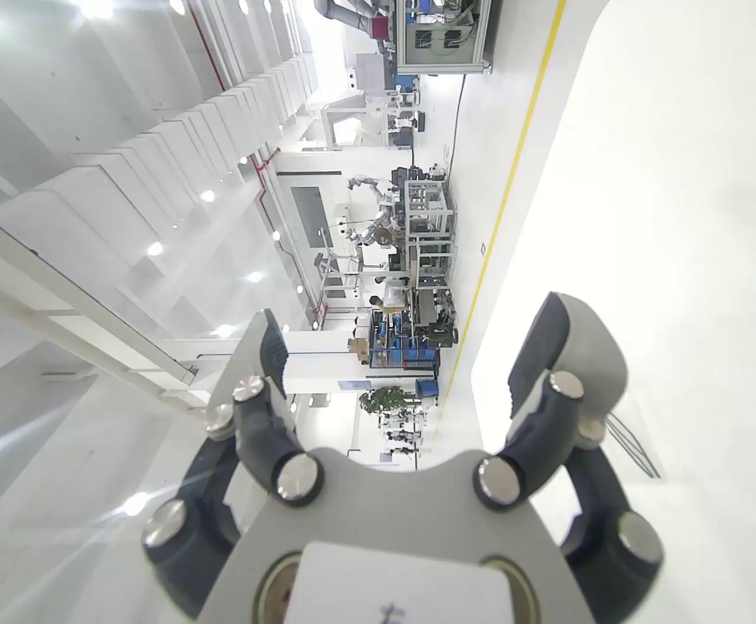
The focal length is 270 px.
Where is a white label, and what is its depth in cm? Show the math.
Location: (342, 584)
Edges: (295, 583), (508, 583)
Size in the image = 508 − 295 = 213 px
True size ≈ 3.6 cm
Distance = focal length × true size ÷ size in the image = 270 × 3.6 ÷ 213 = 4.6 cm
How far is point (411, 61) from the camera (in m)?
2.54
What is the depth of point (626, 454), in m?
0.30
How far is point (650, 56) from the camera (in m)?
0.27
